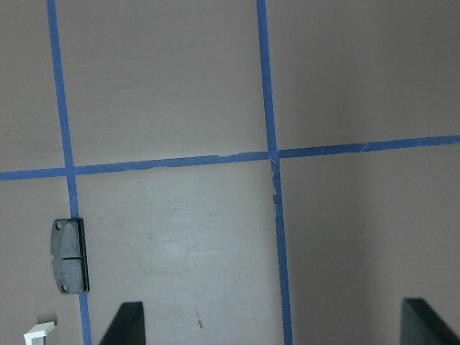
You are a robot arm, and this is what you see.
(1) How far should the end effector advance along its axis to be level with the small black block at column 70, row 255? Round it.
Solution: About 32 cm, forward only.
